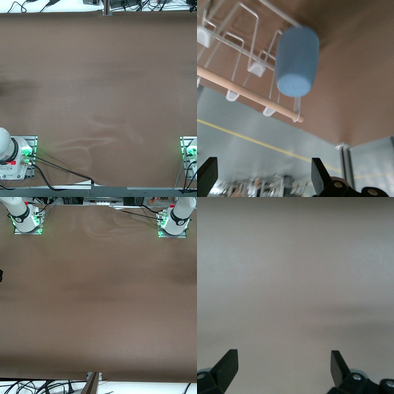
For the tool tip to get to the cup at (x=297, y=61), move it 43 mm to the right, 115 mm up and 93 mm forward.
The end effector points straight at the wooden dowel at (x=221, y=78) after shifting 69 mm to the left and 88 mm up.
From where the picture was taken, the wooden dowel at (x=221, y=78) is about 230 mm away.
